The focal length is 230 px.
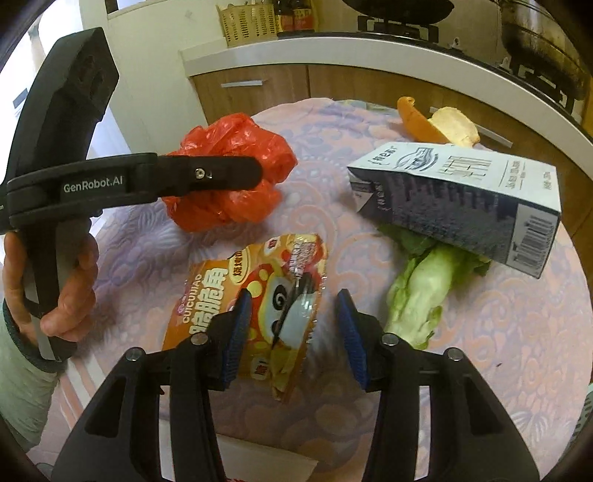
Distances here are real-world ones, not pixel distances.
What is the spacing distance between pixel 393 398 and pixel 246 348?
0.08 metres

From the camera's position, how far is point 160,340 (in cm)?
12.6

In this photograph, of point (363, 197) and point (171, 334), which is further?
point (363, 197)

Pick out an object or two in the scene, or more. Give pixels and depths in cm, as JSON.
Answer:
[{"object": "pale green leafy vegetable stalk", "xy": [422, 297], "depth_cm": 9.7}, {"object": "flat orange snack wrapper", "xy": [259, 308], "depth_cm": 12.4}]

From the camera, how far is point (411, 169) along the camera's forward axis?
0.11 meters

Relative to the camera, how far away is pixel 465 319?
0.11 metres

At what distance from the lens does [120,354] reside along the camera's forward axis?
11.9 cm

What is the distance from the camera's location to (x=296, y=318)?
11.4 cm

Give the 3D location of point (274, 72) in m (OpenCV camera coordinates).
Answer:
(-0.044, -0.344, 0.369)

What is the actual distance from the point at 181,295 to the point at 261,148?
0.11m

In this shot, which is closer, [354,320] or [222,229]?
[354,320]

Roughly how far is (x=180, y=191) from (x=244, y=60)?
1.524 ft

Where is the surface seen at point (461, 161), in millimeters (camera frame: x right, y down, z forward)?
(90, -44, 94)

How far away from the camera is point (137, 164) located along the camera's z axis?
0.205 ft

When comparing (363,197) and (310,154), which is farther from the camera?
(310,154)

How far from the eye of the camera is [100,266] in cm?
17.1

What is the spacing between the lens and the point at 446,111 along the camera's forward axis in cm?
19.2

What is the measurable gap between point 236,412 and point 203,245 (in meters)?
0.12
